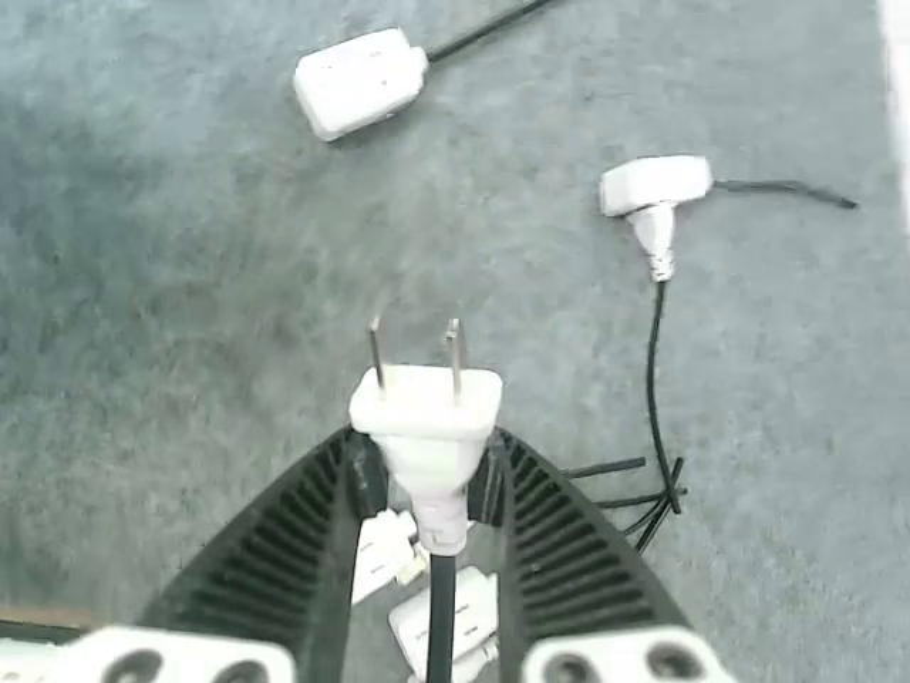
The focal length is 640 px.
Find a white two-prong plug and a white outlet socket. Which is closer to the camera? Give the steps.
White two-prong plug: at (425, 407), depth ≈ 10.8 cm
White outlet socket: at (354, 81), depth ≈ 27.2 cm
Depths: 10.8 < 27.2
Closer: white two-prong plug
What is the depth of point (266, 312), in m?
0.282
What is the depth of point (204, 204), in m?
0.271
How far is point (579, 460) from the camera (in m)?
0.338
